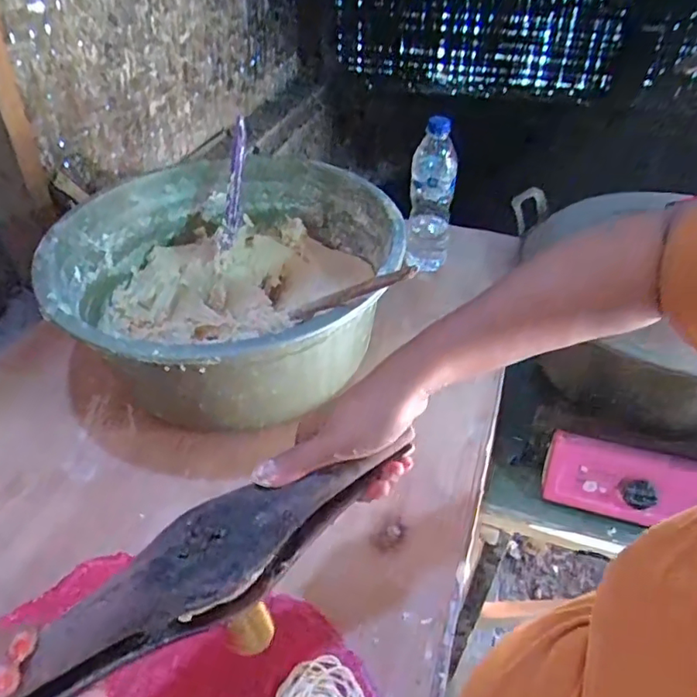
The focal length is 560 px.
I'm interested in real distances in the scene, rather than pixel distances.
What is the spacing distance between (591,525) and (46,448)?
30.69 inches

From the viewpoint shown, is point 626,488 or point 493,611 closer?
point 626,488

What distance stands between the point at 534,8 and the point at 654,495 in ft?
3.983

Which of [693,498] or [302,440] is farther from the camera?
[693,498]

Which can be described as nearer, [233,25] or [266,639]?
[266,639]

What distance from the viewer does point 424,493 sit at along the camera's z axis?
0.584 metres

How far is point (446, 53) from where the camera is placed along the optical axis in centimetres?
167.0

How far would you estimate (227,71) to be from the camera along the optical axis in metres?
1.509

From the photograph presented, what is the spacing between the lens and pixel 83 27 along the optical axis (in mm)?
1016

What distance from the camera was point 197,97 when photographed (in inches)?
54.77

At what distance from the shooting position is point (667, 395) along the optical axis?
688 mm

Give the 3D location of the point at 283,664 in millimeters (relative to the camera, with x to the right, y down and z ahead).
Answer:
(-53, 257, 452)

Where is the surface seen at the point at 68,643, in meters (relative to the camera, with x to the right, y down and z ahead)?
(-0.160, 0.169, 0.318)

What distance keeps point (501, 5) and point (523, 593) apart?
149.9 cm

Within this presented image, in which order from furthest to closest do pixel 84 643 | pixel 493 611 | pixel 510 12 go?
pixel 510 12 > pixel 493 611 > pixel 84 643

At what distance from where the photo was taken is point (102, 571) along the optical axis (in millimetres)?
497

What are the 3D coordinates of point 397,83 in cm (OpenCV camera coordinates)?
(15.3, -82.4, 172.7)

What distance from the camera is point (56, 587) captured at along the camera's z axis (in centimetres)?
49.6

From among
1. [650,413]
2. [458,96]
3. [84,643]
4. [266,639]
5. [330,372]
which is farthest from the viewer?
[458,96]

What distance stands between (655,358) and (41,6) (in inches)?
42.43

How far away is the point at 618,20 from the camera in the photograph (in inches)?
57.20

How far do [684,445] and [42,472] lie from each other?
2.788 ft

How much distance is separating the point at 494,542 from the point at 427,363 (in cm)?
62.8
